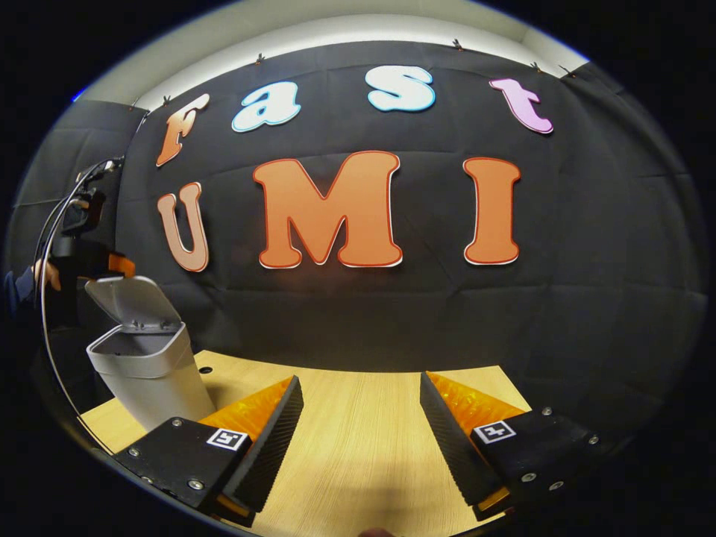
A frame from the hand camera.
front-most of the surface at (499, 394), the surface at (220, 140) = surface at (499, 394)
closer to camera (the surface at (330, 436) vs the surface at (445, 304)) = surface at (330, 436)
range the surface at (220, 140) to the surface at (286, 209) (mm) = 379
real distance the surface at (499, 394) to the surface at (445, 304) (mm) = 328
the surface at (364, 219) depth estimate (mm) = 531
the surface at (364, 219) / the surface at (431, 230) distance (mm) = 157
